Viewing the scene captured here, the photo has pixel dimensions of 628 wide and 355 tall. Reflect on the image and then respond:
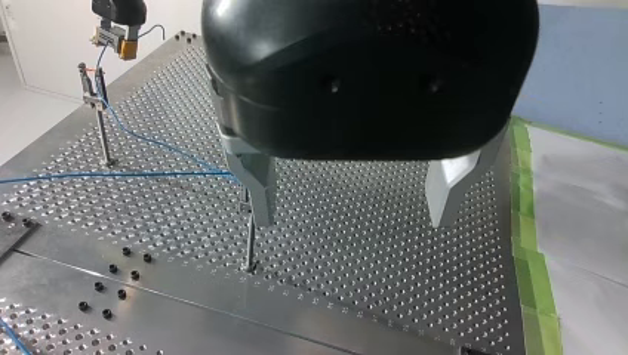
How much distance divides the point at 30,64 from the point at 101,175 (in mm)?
1558

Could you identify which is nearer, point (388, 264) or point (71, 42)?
point (388, 264)

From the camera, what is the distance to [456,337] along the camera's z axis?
1.907ft

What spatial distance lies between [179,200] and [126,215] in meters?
0.078

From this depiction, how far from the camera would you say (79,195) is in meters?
0.664

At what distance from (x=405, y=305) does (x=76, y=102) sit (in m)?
1.860

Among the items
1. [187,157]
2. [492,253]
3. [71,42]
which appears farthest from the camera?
[71,42]

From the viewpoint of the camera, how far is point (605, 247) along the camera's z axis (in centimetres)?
77.6

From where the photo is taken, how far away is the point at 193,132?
2.700 ft

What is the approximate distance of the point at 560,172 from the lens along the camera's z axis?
924 mm

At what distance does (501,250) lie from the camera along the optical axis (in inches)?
28.10

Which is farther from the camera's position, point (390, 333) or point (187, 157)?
point (187, 157)

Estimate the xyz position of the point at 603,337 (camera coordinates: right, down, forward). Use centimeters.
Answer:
(39.9, 20.6, 63.1)

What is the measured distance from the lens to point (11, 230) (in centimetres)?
59.3

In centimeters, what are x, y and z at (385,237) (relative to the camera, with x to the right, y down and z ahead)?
(10.4, 7.1, 69.7)

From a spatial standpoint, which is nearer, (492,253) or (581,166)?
(492,253)

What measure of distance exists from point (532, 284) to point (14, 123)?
194.2 centimetres

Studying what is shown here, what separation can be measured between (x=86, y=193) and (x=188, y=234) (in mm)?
172

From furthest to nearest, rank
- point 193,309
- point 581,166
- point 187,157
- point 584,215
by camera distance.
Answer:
1. point 581,166
2. point 584,215
3. point 187,157
4. point 193,309

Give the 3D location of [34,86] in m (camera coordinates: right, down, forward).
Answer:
(-1.238, -0.458, 1.964)

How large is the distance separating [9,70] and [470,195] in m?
2.185

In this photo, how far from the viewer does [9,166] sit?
68.6cm

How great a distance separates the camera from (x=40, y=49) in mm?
1827
